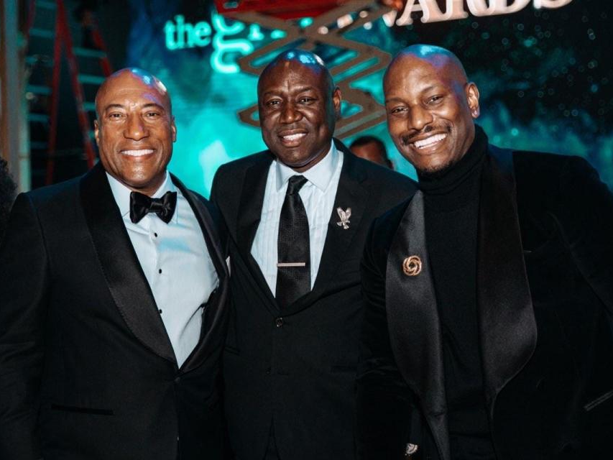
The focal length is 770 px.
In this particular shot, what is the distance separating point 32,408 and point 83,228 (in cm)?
50

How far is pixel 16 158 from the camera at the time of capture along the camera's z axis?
527cm

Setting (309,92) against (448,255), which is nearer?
(448,255)

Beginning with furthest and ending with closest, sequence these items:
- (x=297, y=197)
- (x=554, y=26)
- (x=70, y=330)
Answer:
(x=554, y=26) > (x=297, y=197) > (x=70, y=330)

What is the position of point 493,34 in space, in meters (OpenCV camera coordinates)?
(1.48, -1.55, 6.07)

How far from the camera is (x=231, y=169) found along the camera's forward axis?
2.78 metres

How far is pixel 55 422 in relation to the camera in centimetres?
208

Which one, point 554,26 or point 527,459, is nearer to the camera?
point 527,459

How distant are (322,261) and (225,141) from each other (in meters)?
5.01

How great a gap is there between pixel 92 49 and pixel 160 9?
2.75 ft

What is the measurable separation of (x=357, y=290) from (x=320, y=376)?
29 centimetres

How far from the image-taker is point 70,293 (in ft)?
6.84

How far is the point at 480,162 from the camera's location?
6.53 feet

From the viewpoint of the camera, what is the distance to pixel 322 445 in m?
2.37

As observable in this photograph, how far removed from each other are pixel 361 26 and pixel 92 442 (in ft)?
16.7

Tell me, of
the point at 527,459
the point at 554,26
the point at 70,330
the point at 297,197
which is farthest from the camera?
the point at 554,26

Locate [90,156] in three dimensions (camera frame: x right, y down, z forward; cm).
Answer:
(-208, -71, 744)

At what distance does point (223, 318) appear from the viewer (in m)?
2.31

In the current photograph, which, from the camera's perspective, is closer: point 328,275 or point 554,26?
point 328,275

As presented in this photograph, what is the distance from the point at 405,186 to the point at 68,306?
117 cm

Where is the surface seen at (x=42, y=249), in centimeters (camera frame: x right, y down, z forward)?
(-71, 5, 205)

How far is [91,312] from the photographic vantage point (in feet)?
6.82

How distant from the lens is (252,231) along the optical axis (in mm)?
2528
